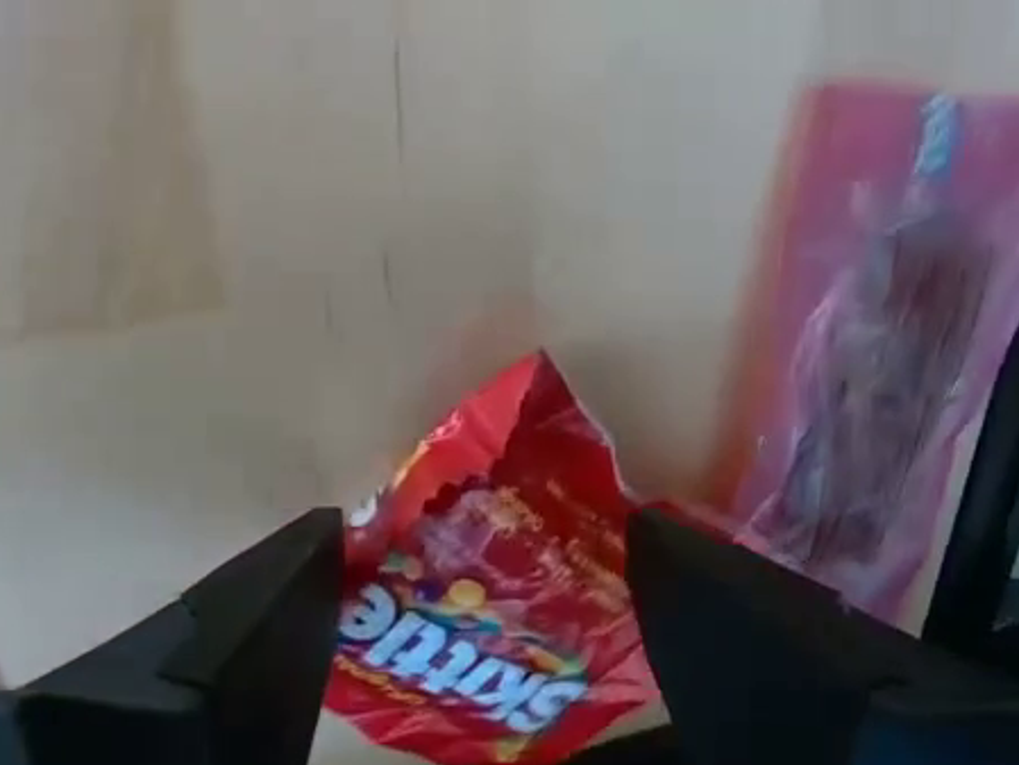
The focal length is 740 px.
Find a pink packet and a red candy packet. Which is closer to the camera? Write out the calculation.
Pink packet: pixel (879, 341), depth ~ 12.9 cm
Red candy packet: pixel (482, 614), depth ~ 10.8 cm
Depths: 10.8 < 12.9
Closer to the camera: red candy packet
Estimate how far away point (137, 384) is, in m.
0.098
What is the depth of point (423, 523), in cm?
10.0
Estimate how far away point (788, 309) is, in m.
0.121
